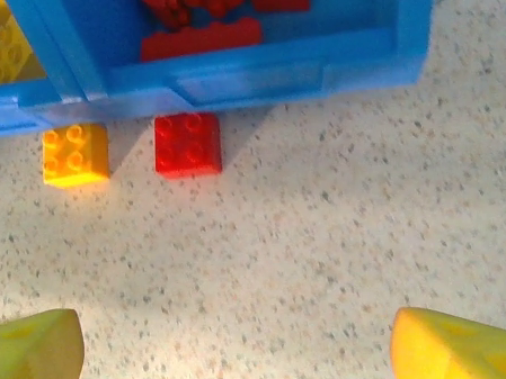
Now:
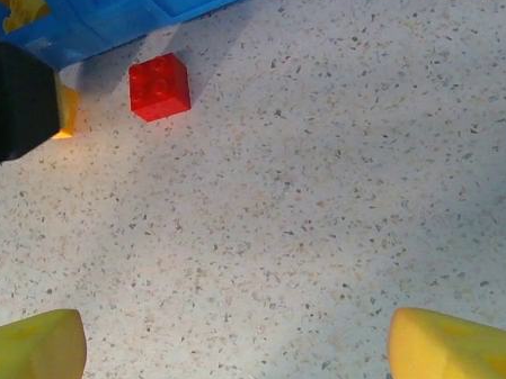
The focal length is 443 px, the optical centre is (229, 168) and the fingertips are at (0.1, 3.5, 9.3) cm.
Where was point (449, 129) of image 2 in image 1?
out of view
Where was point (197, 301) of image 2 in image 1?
out of view
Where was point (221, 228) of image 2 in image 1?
[252, 319]
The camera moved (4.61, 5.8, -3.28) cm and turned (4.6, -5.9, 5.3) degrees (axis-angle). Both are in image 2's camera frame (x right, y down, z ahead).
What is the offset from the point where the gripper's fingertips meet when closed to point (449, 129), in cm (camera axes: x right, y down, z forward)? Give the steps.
Same point in image 1: out of view, so can't triangulate
Estimated depth ~ 21.5 cm
Right of the camera = (x - centre x) * depth / focal length = (449 - 229) * 21.5 / 443 = 10.7 cm
Down from the camera = (y - centre y) * depth / focal length = (129 - 168) * 21.5 / 443 = -1.9 cm
Offset = (right, down, depth) - fingertips = (10.7, -1.9, 21.5) - (0.1, 3.5, 9.3) = (10.6, -5.4, 12.2) cm
Between the fingers? no
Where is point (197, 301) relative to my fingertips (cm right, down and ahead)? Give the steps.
Same point in image 1: out of view, so can't triangulate
Estimated depth ~ 24.0 cm
Right of the camera = (x - centre x) * depth / focal length = (197 - 229) * 24.0 / 443 = -1.7 cm
Down from the camera = (y - centre y) * depth / focal length = (301 - 168) * 24.0 / 443 = 7.2 cm
Offset = (right, down, depth) - fingertips = (-1.7, 7.2, 24.0) - (0.1, 3.5, 9.3) = (-1.8, 3.7, 14.7) cm
Between the fingers? no
